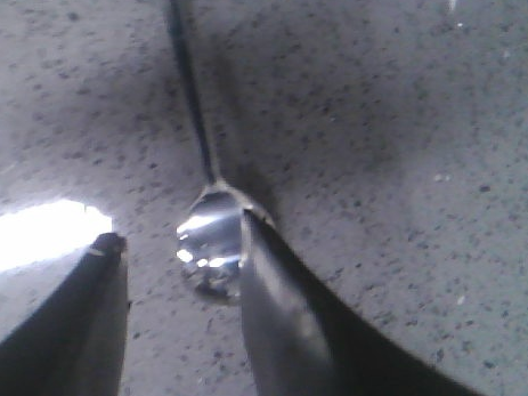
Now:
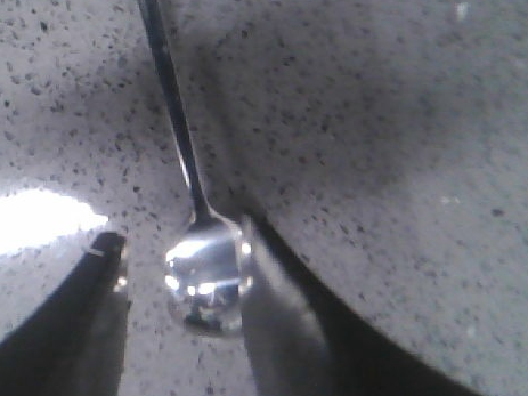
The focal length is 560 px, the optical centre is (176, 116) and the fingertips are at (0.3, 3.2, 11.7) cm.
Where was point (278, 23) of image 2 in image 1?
[286, 14]
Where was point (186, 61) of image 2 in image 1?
[201, 48]
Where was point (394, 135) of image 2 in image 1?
[389, 117]
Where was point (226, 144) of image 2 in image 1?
[236, 125]
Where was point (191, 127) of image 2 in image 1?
[204, 108]
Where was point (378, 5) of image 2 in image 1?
out of view
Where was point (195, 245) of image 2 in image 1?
[206, 219]
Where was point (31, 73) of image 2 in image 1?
[60, 59]
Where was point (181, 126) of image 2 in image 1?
[195, 107]
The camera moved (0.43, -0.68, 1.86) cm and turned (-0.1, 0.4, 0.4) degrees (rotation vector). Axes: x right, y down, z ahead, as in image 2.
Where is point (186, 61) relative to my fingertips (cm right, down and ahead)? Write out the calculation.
Match in image 1: (201, 48)
Lens distortion: small
Without the rotation = (201, 48) rotated by (0.1, -0.4, -0.4) degrees = (197, 47)
Shift in y = 47 - 61 = -14 px
Pixels from centre = 47 - 116 = -69 px
Depth = (focal length × move down - pixels from centre × move ahead) / shift = (560 × (-0.68) - (-69) × 1.86) / (-14) = (-380.8 - (-128.34)) / (-14) = -252.46 / (-14) = 18.0 cm
Right of the camera = (x - centre x) × depth / focal length = (186 - 176) × 18.0 / 560 = 0.3 cm
Down from the camera = (y - centre y) × depth / focal length = (61 - 116) × 18.0 / 560 = -1.8 cm
From the fingertips = (right, down, depth) - fingertips = (0.3, -1.8, 18.0) - (0.3, 3.2, 11.7) = (0.0, -5.0, 6.3) cm
Between the fingers? no
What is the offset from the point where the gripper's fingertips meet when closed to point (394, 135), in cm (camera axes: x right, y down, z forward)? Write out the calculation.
Match in image 1: (389, 117)
Lens distortion: small
Without the rotation = (389, 117) rotated by (0.1, -0.4, -0.4) degrees = (385, 115)
Shift in y = 115 - 135 = -20 px
Pixels from centre = 115 - 116 = -1 px
Depth = (focal length × move down - pixels from centre × move ahead) / shift = (560 × (-0.68) - (-1) × 1.86) / (-20) = (-380.8 - (-1.86)) / (-20) = -378.94 / (-20) = 18.9 cm
Right of the camera = (x - centre x) × depth / focal length = (394 - 176) × 18.9 / 560 = 7.4 cm
Down from the camera = (y - centre y) × depth / focal length = (135 - 116) × 18.9 / 560 = 0.6 cm
From the fingertips = (right, down, depth) - fingertips = (7.4, 0.6, 18.9) - (0.3, 3.2, 11.7) = (7.1, -2.6, 7.2) cm
Between the fingers? no
